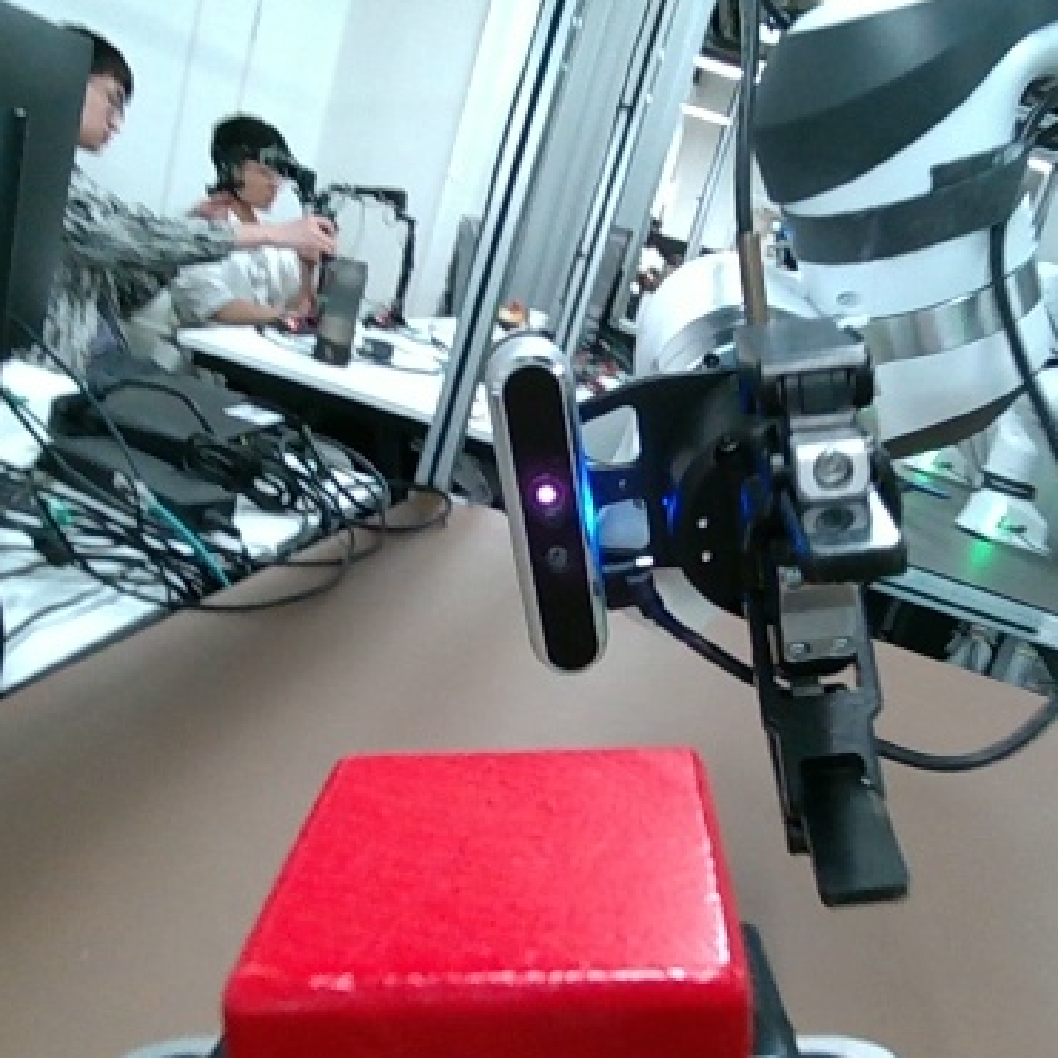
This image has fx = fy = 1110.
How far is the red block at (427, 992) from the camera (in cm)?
10.8
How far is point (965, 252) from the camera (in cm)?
42.1
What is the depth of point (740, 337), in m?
0.348
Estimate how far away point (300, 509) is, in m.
1.186
